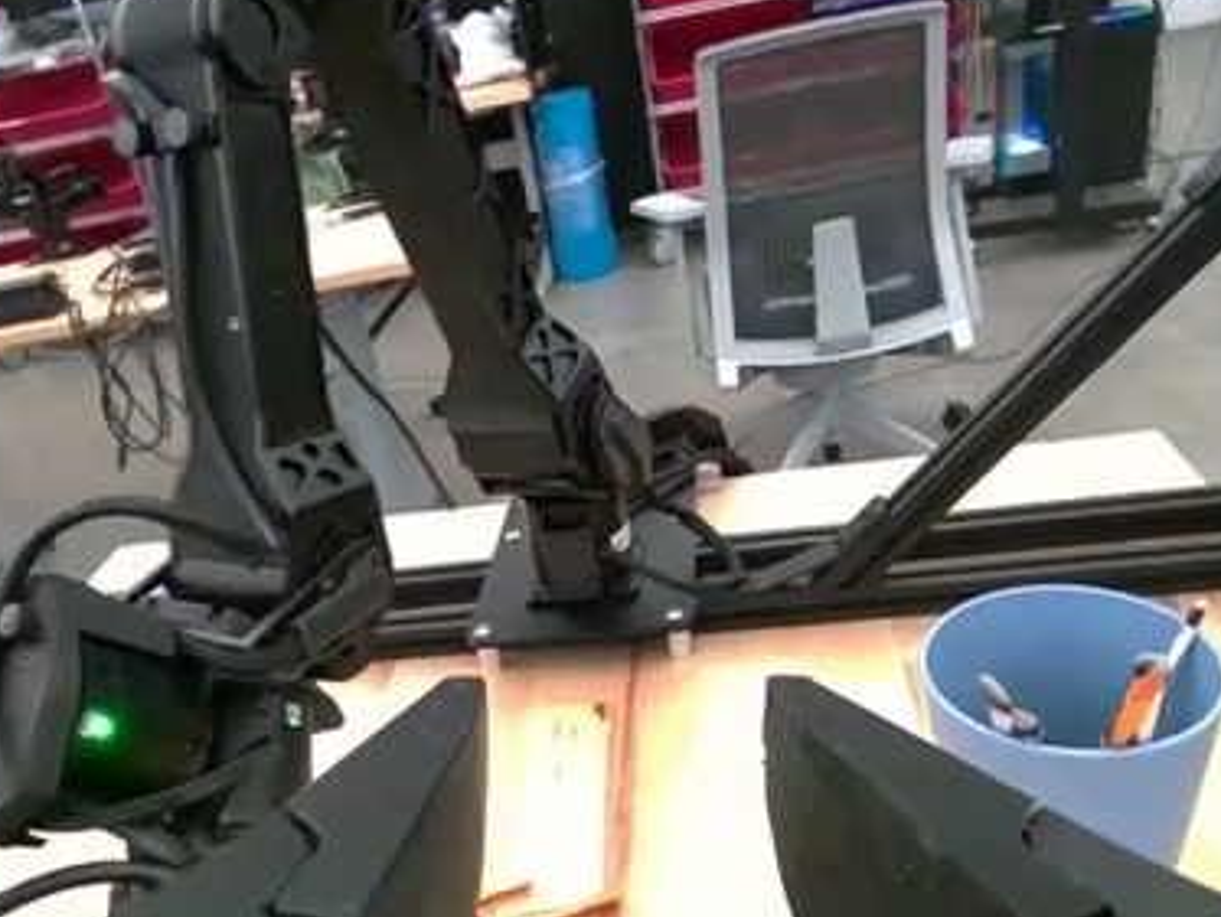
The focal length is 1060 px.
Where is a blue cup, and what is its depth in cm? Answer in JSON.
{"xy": [1059, 637], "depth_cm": 36.2}
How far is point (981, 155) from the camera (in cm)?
218.3
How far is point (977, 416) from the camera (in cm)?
51.1
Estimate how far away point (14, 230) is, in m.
2.658
